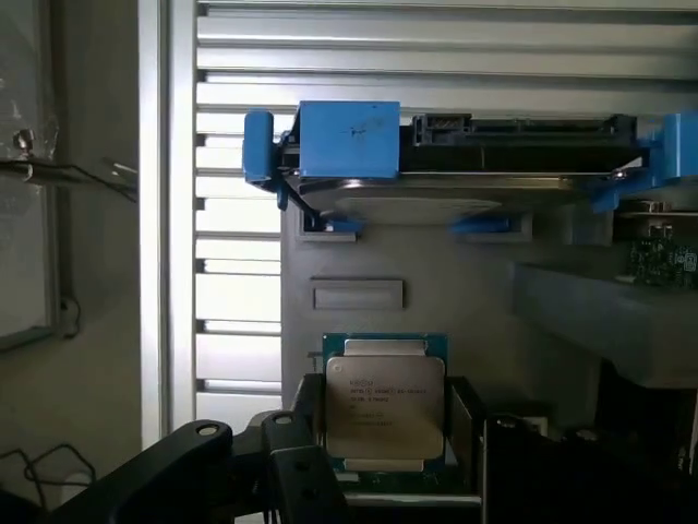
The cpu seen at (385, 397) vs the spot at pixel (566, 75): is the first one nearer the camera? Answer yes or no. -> Yes
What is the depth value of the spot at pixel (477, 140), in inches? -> Roughly 4.5 in.
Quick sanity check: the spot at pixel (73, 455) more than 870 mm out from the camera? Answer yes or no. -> Yes
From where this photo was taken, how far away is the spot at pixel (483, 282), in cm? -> Looks like 26.5 cm.
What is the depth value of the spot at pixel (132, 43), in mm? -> 1055 mm from the camera.
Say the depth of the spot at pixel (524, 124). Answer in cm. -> The depth is 11.5 cm.
